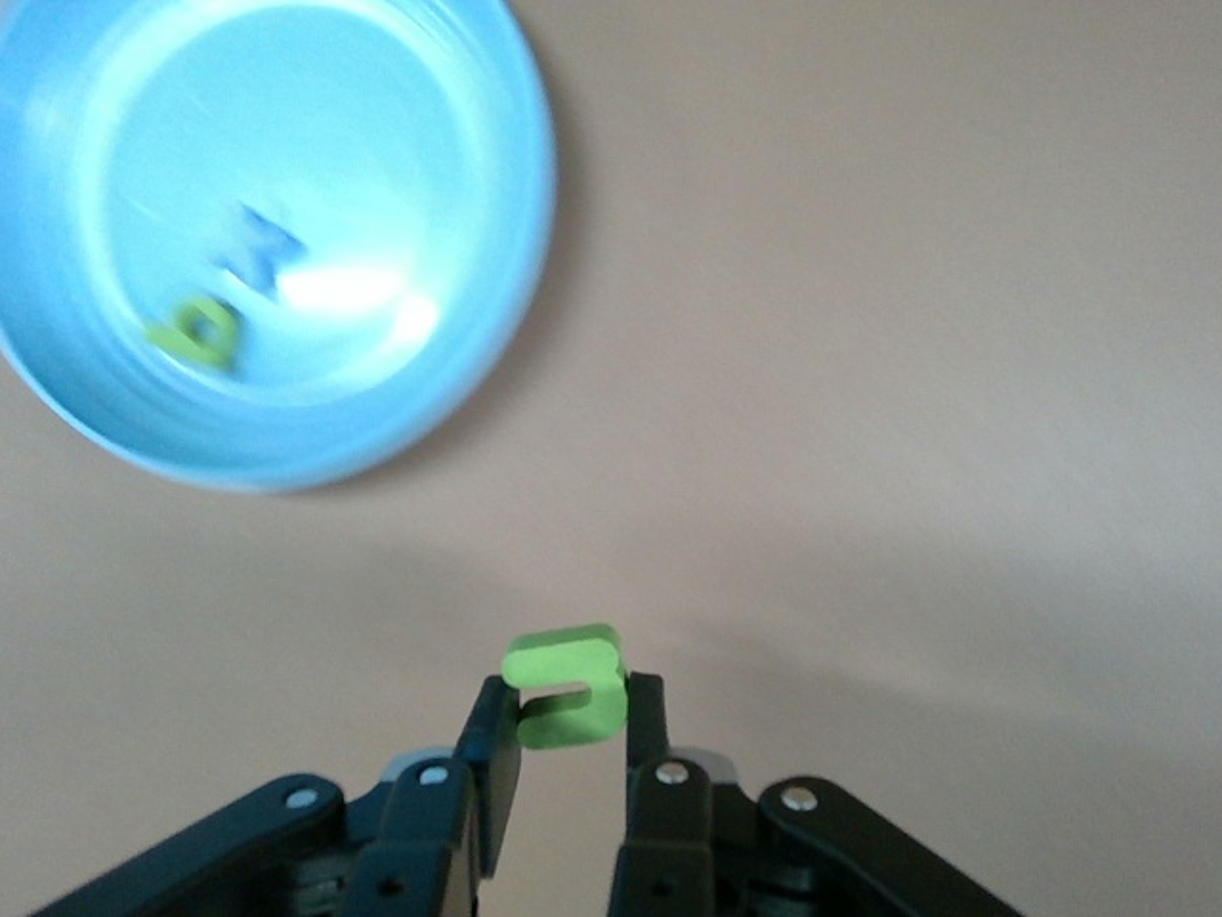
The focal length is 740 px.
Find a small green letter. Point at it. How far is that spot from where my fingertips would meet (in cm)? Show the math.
Where the fingertips would meet: pixel (570, 746), depth ≈ 16.4 cm
Small green letter: pixel (575, 654), depth ≈ 15.3 cm
Forward = object depth - fingertip depth = 15.3 - 16.4 = -1.1 cm
Right of the fingertips ≈ 0.2 cm
Down from the fingertips ≈ -2.4 cm
Distance = sqrt(forward^2 + right^2 + down^2) = sqrt((-1.1)^2 + 0.2^2 + (-2.4)^2) = 2.6 cm
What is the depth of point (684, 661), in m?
0.256
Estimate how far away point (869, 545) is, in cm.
25.0
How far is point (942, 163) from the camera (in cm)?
24.6
